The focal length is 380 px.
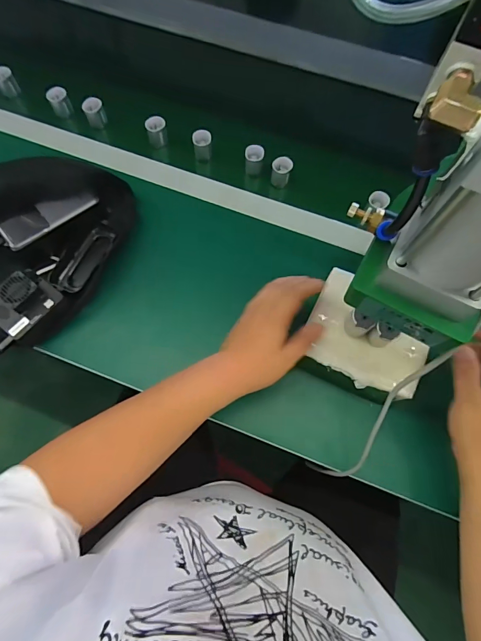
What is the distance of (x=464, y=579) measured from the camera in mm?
379

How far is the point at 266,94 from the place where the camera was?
753 mm

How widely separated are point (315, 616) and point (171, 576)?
0.109 meters

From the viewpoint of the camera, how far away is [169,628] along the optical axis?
0.212m

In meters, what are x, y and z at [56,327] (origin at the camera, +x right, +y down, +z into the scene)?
(-0.238, 0.009, 0.486)

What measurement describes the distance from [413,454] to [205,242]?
1.335ft

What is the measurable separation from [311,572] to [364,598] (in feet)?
0.147

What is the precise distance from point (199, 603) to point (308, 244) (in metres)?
0.484

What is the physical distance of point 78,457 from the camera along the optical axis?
0.359m

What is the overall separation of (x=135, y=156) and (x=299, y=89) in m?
0.363

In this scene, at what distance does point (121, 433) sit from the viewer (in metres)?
0.383

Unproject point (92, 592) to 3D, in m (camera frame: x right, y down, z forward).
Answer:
(-0.089, 0.164, 0.226)

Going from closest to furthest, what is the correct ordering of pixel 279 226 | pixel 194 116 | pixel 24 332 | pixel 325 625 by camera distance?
pixel 325 625
pixel 24 332
pixel 279 226
pixel 194 116

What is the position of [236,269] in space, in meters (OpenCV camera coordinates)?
(-0.007, -0.080, 0.593)

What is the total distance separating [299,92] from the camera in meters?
0.741

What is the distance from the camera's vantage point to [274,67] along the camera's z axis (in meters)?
0.740

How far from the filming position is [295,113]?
0.758 m

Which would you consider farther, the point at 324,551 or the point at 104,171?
the point at 104,171

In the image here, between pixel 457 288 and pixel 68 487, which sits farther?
pixel 68 487

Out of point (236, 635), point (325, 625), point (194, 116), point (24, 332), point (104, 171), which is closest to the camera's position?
point (236, 635)

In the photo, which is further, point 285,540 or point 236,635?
point 285,540

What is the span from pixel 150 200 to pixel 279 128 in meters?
0.380

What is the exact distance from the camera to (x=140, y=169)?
59.8 cm
